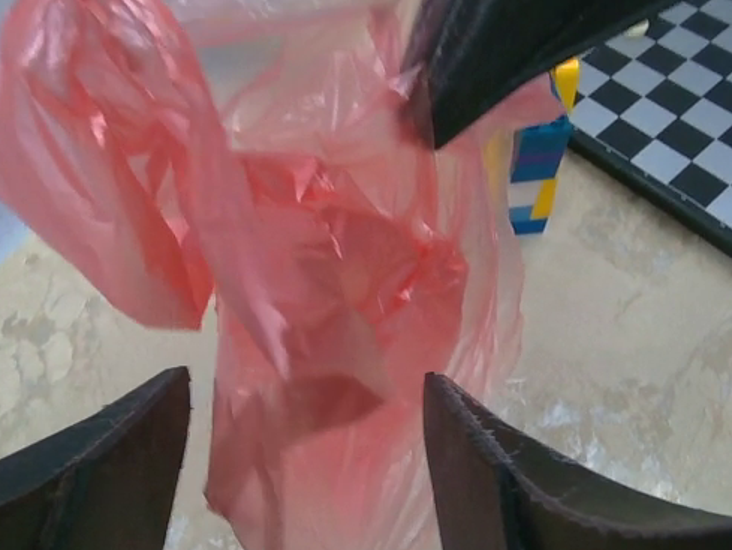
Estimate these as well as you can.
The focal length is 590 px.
the spot at pixel (178, 364) or the spot at pixel (419, 146) in front = spot at pixel (419, 146)
the spot at pixel (710, 328) or the spot at pixel (413, 50) in front = spot at pixel (413, 50)
the spot at pixel (502, 411) or the spot at pixel (445, 411) in front = spot at pixel (445, 411)
the spot at pixel (560, 14) observed depth (cm) = 13.1
the spot at pixel (502, 411) to the spot at pixel (178, 364) straight line (cm) = 24.7
the spot at pixel (710, 328) / the spot at pixel (560, 14) distance (cm) = 39.9
